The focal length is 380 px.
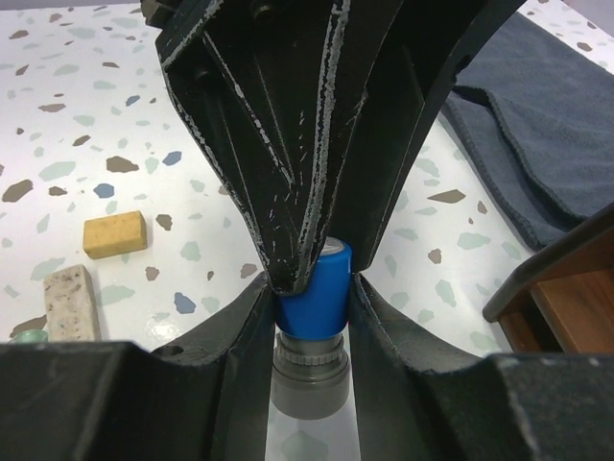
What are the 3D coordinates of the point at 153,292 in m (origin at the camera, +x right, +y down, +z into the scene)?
(-0.090, 0.031, 0.211)

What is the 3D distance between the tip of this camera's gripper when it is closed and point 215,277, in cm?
8.9

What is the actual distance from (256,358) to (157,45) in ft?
0.31

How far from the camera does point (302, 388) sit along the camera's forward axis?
0.14 m

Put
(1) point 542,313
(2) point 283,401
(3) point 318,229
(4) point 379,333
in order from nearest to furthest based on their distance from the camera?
(4) point 379,333, (3) point 318,229, (2) point 283,401, (1) point 542,313

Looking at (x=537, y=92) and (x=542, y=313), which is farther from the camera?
(x=537, y=92)

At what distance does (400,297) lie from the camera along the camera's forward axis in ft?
0.70

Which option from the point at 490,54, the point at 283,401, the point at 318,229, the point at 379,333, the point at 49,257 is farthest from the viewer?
the point at 490,54

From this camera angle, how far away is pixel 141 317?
20.2cm

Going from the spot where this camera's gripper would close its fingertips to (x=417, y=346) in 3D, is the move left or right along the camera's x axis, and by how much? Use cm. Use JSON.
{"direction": "right", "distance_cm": 2.3}

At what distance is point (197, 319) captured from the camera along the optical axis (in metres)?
0.20

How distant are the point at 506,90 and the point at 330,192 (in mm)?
291

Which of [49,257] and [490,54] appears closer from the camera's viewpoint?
[49,257]

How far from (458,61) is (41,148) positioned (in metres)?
0.30

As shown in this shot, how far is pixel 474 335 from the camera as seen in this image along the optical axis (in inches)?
7.93

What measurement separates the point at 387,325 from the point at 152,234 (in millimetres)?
188

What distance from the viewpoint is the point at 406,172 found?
127 mm

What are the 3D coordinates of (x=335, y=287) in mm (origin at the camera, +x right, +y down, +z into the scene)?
(7, 17, 127)

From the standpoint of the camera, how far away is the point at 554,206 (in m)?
0.24

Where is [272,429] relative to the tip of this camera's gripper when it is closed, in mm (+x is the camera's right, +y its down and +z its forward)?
(-18, 70, 22)

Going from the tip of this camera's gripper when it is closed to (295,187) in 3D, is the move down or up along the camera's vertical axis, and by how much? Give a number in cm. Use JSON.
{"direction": "up", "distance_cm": 3.1}

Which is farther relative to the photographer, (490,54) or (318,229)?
(490,54)

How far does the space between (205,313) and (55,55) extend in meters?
0.32

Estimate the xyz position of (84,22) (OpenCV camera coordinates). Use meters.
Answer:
(-0.245, -0.228, 0.397)

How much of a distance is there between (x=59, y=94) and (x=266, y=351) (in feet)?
1.08

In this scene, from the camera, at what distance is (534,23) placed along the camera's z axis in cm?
39.4

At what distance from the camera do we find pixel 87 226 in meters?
0.22
